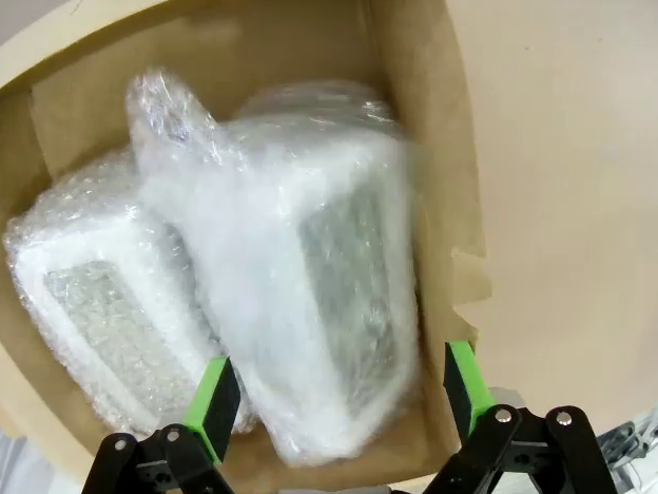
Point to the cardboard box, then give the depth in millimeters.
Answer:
[438,204], 130 millimeters

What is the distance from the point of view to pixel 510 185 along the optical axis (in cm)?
19.4

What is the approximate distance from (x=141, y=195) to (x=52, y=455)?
0.702 feet

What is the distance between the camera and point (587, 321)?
0.250 metres

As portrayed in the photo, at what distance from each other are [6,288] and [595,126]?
1.044ft

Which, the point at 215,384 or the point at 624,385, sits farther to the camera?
the point at 624,385

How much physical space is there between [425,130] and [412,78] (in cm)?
1.8

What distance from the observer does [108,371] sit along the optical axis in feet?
0.483

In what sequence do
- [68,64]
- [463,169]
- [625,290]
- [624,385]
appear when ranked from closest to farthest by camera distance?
[463,169], [68,64], [625,290], [624,385]

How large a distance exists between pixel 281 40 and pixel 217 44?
2.9 centimetres

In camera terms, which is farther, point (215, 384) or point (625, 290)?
point (625, 290)

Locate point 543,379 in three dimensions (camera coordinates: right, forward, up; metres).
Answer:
(0.181, 0.275, -0.111)

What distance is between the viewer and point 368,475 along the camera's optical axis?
0.177 meters

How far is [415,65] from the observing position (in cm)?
11.2

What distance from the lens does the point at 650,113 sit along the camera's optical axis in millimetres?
175

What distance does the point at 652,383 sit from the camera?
317 millimetres

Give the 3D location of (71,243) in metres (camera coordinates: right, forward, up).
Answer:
(-0.091, 0.114, 0.002)

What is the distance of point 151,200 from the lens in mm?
117
